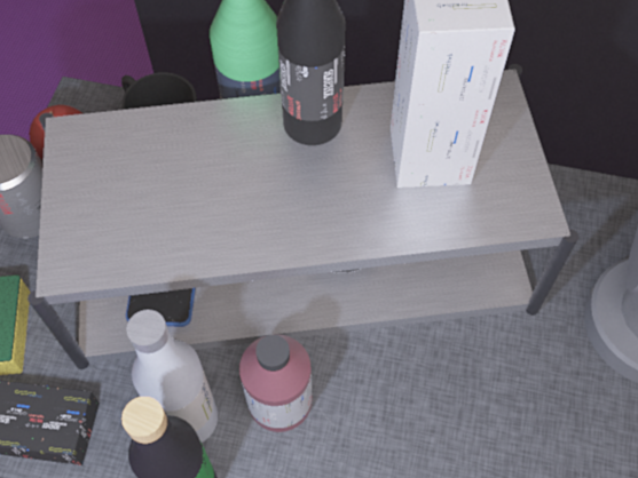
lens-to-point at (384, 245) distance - 74.5 centimeters
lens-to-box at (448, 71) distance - 63.4 centimeters
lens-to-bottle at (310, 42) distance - 67.8 centimeters
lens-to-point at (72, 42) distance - 217.7 centimeters
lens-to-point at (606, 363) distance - 85.5 centimeters
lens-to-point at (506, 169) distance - 78.6 centimeters
